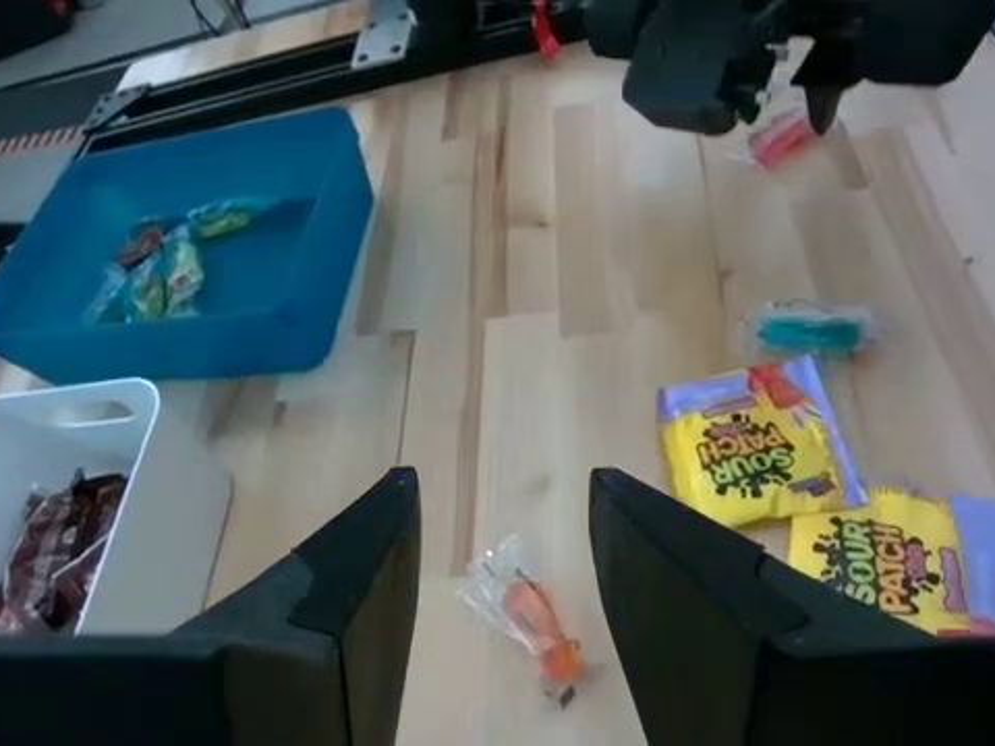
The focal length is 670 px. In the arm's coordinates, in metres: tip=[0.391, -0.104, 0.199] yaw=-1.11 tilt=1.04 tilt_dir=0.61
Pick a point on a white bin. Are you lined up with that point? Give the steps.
White bin: pixel (100, 427)
Spot straight below the gripper: (603, 739)
Gap right in the picture ~ -0.252 m
Gap up in the picture ~ 0.161 m
Picture right, in the arm's axes = (cos(yaw), sin(yaw)) = (cos(-1.11), sin(-1.11)) = (0.445, -0.896)
Picture up, in the arm's axes = (-sin(yaw), cos(yaw)) = (0.896, 0.445)
Move = gap right * picture right + gap up * picture up = -0.252 * (0.445, -0.896) + 0.161 * (0.896, 0.445) = (0.032, 0.297) m
Goal = tip + move = (0.391, -0.104) + (0.032, 0.297) = (0.423, 0.193) m
Length of the move = sqrt(0.032**2 + 0.297**2) = 0.299 m
Lined up (within 0.02 m)? 0.299 >= 0.02, so no
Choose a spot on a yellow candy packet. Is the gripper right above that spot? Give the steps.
Yellow candy packet: pixel (755, 454)
Spot straight below the gripper: (603, 739)
Gap right in the picture ~ 0.085 m
Gap up in the picture ~ 0.105 m
Picture right, in the arm's axes = (cos(yaw), sin(yaw)) = (cos(-1.11), sin(-1.11)) = (0.445, -0.896)
Picture up, in the arm's axes = (-sin(yaw), cos(yaw)) = (0.896, 0.445)
Move = gap right * picture right + gap up * picture up = 0.085 * (0.445, -0.896) + 0.105 * (0.896, 0.445) = (0.132, -0.029) m
Goal = tip + move = (0.391, -0.104) + (0.132, -0.029) = (0.523, -0.133) m
Length of the move = sqrt(0.132**2 + (-0.029)**2) = 0.135 m
Lined up (within 0.02 m)? 0.135 >= 0.02, so no
